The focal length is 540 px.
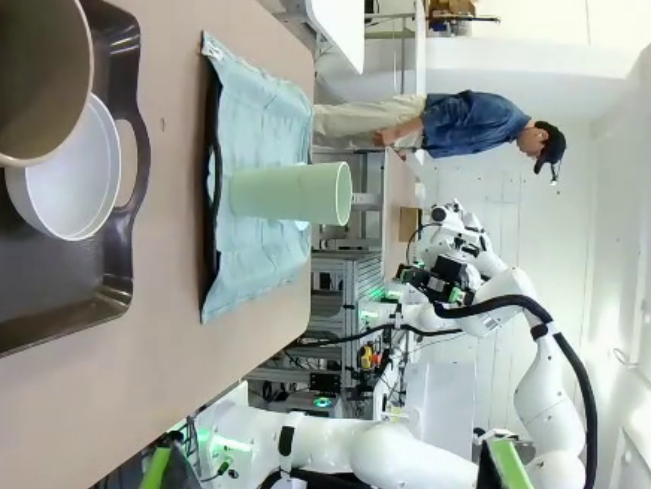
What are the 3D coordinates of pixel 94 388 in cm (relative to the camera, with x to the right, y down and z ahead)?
(-22.6, 13.3, 48.1)

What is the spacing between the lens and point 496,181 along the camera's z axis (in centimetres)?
463.9

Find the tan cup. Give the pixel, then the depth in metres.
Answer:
[12, 71], 0.241 metres

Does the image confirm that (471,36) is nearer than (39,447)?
No

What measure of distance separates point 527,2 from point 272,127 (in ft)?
12.85

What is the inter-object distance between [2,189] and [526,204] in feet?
15.47

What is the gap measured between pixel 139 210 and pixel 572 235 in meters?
4.66

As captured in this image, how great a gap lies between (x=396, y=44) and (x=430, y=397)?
2482 mm

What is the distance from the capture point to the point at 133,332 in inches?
21.64

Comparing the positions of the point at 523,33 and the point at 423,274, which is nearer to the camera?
the point at 423,274

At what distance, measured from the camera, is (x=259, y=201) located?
742 mm

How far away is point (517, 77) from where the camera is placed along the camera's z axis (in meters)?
4.02

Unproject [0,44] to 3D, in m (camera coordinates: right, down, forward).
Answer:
(-0.167, -0.105, 0.231)

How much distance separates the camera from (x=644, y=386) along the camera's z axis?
3.25 meters

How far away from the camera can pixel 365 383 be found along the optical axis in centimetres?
269.4

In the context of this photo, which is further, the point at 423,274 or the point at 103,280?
the point at 423,274

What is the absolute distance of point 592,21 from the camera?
12.408ft

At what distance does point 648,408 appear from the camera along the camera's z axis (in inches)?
122.56
